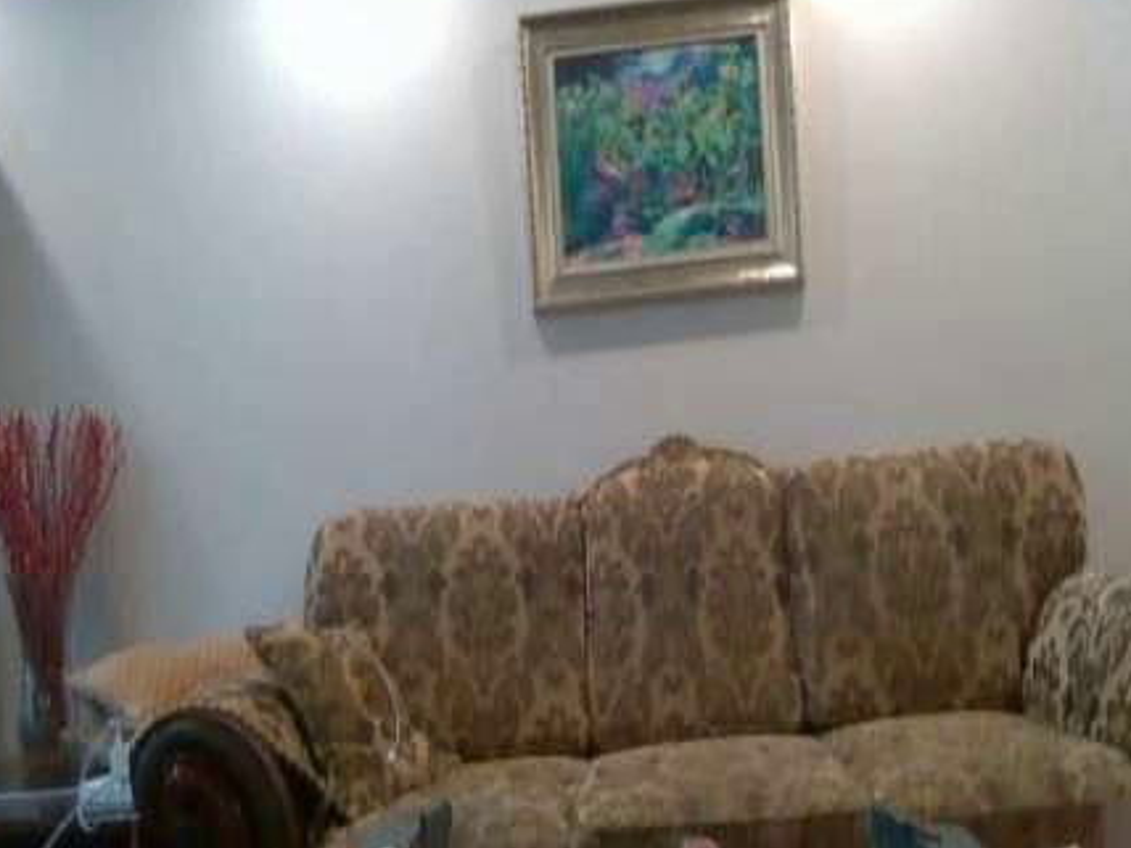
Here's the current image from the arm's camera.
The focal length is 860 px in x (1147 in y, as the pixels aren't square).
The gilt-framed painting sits 2.53 metres from the camera.
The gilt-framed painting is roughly 0.78 metres across.
